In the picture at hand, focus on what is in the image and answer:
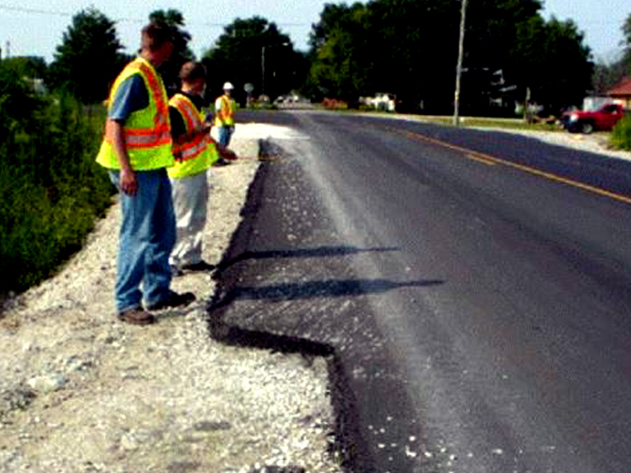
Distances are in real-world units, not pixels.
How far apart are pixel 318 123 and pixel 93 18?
72.4ft

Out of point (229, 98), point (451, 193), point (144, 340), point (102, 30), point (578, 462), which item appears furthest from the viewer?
point (102, 30)

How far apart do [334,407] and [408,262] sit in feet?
12.1

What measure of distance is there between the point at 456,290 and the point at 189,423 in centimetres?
334

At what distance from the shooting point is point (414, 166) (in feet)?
59.1

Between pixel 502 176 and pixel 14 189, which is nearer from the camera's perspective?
pixel 14 189

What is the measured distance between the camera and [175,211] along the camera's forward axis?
24.9ft

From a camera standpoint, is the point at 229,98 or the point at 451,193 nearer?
the point at 451,193

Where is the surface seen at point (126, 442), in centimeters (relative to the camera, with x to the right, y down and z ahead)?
(-87, 95, 407)

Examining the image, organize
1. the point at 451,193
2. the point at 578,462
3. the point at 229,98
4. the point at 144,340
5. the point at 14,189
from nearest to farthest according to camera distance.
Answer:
1. the point at 578,462
2. the point at 144,340
3. the point at 14,189
4. the point at 451,193
5. the point at 229,98

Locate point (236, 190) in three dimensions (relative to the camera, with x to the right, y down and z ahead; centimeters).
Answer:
(-121, -71, 1359)

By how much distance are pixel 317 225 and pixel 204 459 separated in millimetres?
6381

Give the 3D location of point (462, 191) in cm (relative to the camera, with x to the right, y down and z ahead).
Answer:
(223, -69, 1365)

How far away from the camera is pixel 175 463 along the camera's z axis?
12.7ft

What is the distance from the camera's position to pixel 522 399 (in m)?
4.77

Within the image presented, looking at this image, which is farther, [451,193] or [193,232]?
[451,193]

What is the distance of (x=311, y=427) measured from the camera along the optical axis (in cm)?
434

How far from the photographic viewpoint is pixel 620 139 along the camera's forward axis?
28513mm

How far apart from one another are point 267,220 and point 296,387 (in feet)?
19.0

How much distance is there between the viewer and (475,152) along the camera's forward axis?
2253 cm

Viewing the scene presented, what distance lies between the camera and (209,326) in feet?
19.8

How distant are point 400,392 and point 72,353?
2005 millimetres

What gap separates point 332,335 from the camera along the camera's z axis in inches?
233
